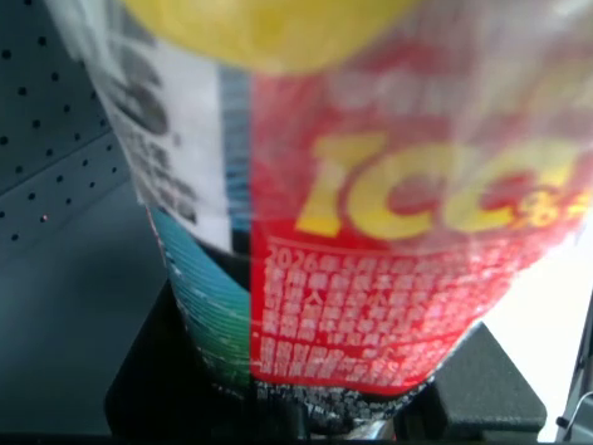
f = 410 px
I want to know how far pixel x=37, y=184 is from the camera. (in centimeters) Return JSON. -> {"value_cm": 29.4}
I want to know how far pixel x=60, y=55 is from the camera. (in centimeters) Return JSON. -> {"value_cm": 26.9}
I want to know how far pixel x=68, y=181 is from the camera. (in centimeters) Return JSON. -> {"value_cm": 31.9}
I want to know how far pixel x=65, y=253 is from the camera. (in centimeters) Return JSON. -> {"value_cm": 33.9}
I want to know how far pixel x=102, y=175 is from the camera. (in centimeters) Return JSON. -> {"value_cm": 34.7}
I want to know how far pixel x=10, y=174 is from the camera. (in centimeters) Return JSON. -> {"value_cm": 27.2}
